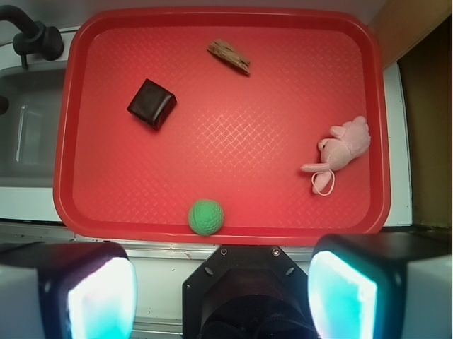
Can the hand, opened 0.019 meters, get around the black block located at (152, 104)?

nope

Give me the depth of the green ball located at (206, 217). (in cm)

That's 26 centimeters.

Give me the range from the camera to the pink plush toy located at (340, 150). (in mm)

Somewhere near 274 millimeters.

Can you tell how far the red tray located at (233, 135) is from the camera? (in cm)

About 30 centimeters from the camera.

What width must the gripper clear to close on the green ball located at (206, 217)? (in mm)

40 millimeters, roughly.

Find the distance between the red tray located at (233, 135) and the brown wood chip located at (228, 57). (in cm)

My estimate is 10 centimeters.

